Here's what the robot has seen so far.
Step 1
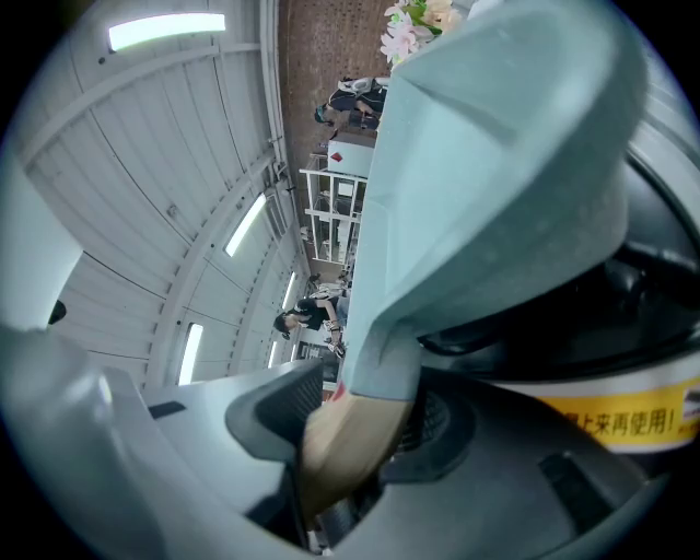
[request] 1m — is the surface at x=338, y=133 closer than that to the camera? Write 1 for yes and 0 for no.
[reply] 0
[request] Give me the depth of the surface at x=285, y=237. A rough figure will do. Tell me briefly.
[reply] About 4.3m.
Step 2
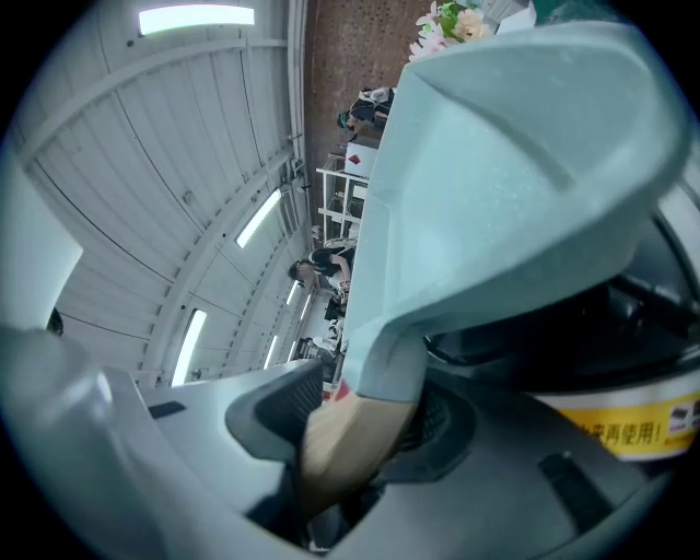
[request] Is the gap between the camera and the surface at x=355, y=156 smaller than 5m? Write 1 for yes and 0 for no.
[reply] 1
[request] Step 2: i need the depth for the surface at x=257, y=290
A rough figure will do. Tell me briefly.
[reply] 3.5m, roughly.
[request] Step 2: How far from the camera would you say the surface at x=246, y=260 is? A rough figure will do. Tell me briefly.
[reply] About 2.9m.
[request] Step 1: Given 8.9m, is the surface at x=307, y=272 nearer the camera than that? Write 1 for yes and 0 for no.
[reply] 1
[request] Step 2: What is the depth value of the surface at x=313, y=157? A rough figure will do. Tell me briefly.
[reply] Maybe 2.9m.
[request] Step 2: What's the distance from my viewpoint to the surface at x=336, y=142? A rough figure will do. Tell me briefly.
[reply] 2.6m, roughly.
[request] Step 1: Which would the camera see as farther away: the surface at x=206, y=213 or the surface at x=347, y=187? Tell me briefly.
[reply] Farther: the surface at x=347, y=187
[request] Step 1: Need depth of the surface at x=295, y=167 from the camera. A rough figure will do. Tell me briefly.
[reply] 3.0m.
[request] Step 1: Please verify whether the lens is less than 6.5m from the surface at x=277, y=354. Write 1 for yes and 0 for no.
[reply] 1
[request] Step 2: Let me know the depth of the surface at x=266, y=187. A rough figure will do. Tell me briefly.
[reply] Around 2.7m.
